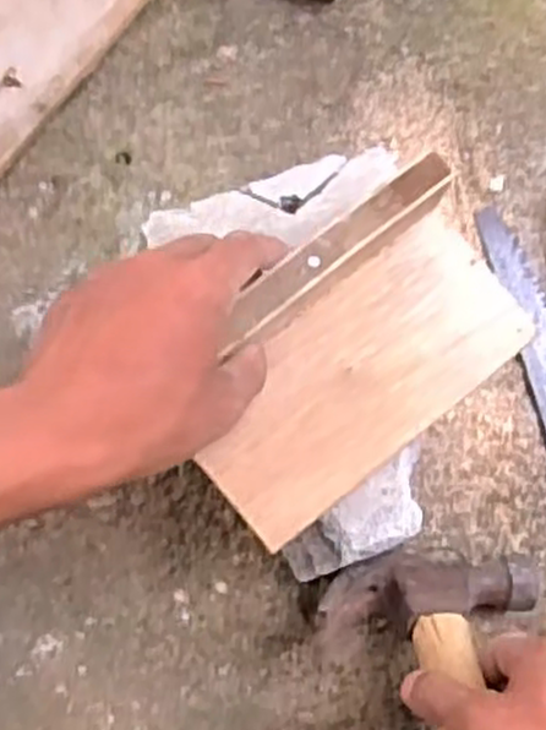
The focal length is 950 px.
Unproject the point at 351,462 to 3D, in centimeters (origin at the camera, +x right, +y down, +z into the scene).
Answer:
(3.8, 4.7, 44.7)

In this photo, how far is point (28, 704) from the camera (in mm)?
503

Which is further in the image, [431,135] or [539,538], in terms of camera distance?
[431,135]

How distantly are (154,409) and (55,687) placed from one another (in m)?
0.230

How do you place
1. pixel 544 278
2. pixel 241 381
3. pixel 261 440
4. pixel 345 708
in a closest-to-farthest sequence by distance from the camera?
1. pixel 241 381
2. pixel 261 440
3. pixel 345 708
4. pixel 544 278

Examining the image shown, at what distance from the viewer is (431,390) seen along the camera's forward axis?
45.6 centimetres

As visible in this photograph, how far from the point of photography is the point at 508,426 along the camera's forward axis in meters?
0.543

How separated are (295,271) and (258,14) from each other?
0.242 metres

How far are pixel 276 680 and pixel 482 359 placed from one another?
20.9cm

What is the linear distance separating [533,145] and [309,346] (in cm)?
22.7

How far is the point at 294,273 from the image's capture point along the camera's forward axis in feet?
1.420

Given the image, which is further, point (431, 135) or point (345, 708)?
point (431, 135)

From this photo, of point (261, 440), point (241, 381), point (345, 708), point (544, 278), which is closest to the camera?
point (241, 381)

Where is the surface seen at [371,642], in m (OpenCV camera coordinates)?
(0.055, 0.155, 0.515)

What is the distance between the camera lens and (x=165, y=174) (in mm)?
580

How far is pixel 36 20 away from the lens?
0.578 meters

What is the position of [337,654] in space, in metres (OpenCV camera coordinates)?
(0.036, 0.162, 0.514)

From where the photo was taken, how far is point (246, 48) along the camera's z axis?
59.9 centimetres

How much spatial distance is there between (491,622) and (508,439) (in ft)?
0.348

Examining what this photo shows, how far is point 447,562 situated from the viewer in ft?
1.631

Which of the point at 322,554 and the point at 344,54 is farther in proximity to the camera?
the point at 344,54

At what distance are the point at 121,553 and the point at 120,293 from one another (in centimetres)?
19.8

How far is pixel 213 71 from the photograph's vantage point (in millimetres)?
598
